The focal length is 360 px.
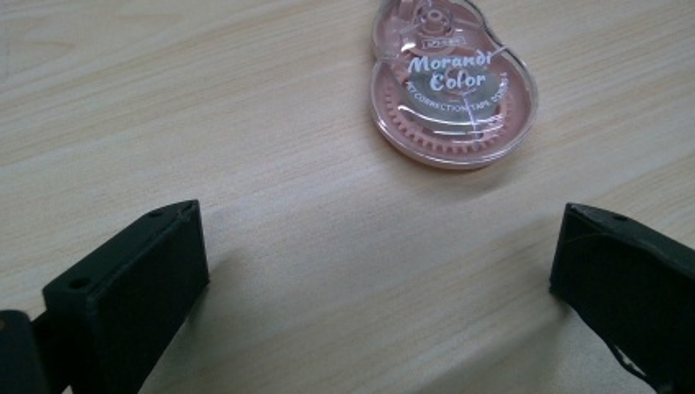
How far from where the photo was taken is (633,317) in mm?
66

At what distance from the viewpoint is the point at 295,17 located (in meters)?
0.14

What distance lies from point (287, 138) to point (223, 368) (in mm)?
68

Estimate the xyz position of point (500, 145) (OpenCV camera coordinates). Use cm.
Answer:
(4.4, -1.5, 10.2)

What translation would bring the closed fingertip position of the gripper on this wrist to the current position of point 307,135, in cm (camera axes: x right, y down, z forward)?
(-2.3, -2.8, 0.3)

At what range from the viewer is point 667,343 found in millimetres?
60

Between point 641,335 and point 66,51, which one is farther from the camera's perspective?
point 66,51

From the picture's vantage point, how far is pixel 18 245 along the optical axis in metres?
0.10

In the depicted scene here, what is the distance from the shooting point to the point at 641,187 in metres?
0.11

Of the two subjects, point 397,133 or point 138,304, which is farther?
point 397,133

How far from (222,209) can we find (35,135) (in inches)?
2.84

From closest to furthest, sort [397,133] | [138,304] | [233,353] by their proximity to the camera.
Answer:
[138,304] → [233,353] → [397,133]

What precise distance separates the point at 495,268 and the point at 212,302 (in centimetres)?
7.6

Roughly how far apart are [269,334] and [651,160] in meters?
0.13

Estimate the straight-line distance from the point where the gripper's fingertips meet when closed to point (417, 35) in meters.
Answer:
0.06

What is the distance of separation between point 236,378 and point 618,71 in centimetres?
16.0

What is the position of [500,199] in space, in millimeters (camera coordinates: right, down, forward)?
(46, 1, 106)

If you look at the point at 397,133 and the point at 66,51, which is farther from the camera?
the point at 66,51

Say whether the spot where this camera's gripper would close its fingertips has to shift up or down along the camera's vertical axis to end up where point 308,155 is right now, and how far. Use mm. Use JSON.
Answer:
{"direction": "up", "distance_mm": 21}

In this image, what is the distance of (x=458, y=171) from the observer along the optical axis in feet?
0.36

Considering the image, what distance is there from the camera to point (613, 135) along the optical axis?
116mm

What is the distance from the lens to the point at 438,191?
0.350 feet

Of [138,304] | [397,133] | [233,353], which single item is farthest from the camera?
[397,133]

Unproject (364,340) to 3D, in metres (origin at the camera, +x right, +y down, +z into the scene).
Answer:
(0.004, 0.036, 0.089)

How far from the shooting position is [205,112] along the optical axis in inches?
4.76

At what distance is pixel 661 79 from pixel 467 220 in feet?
0.31

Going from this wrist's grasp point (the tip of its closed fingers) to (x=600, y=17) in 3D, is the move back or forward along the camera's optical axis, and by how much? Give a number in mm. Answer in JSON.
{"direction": "forward", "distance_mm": 28}
